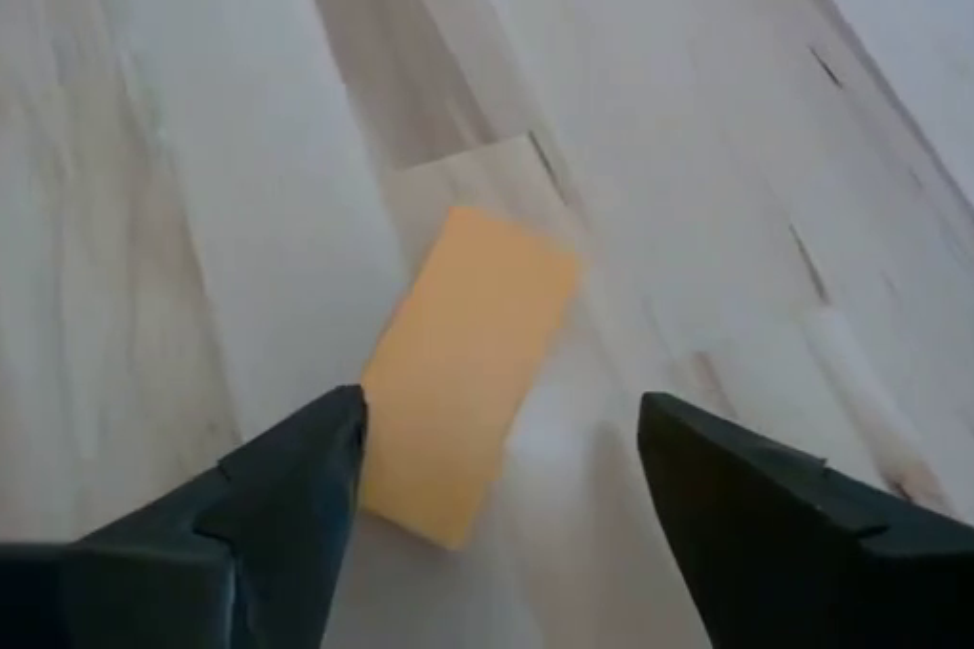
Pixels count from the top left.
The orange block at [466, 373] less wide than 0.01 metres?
No.
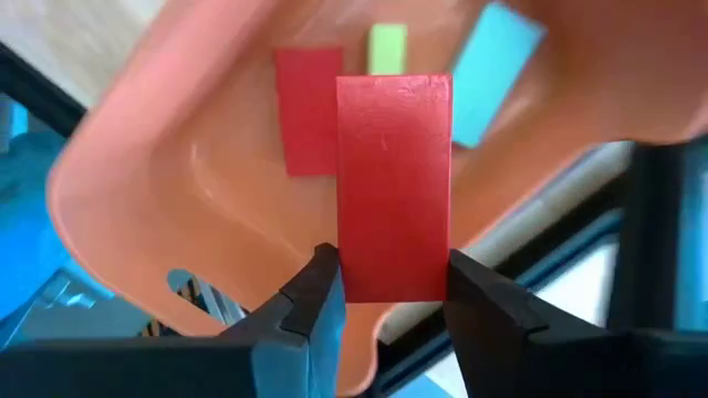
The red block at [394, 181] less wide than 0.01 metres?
No.
